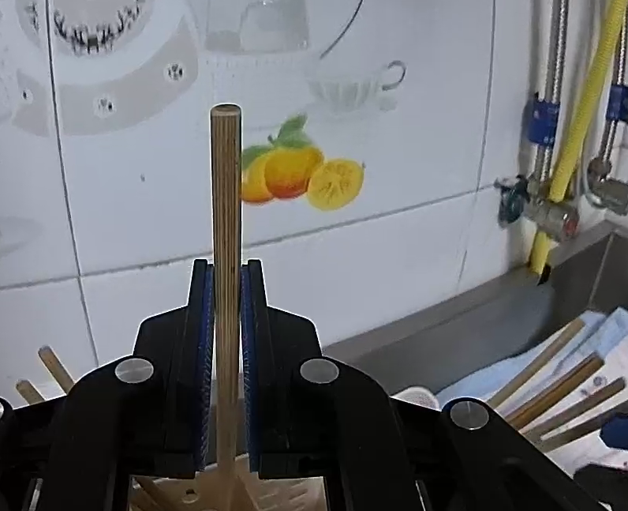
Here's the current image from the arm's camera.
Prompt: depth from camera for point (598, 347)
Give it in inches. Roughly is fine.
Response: 20 in

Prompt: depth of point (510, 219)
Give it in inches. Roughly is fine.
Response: 18 in

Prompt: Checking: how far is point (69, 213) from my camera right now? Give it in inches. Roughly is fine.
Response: 10 in

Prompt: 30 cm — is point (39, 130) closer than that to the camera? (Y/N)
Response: Y

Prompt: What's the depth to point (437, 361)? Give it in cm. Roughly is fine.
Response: 46 cm

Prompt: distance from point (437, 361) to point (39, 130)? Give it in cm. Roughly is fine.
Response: 40 cm

